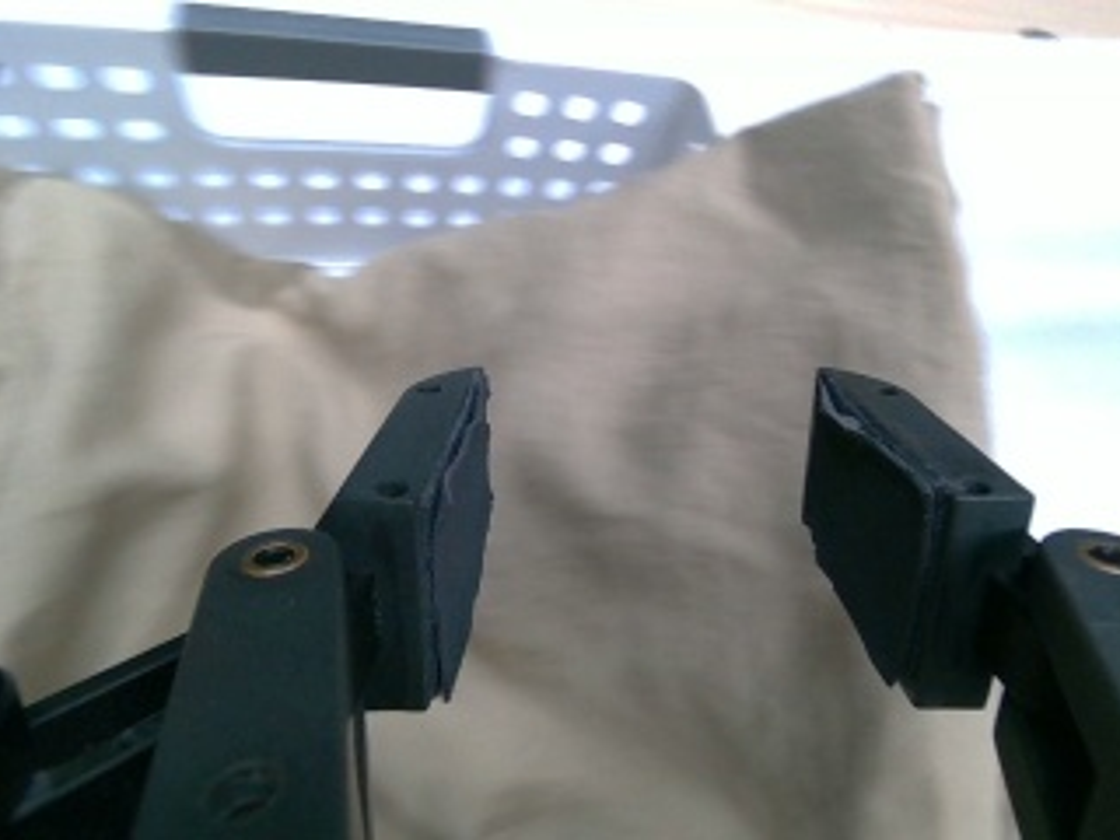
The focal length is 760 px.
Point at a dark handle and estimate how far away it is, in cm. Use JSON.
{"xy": [236, 43], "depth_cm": 19.1}
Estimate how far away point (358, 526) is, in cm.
7.7
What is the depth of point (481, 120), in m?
0.224
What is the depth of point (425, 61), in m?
0.205
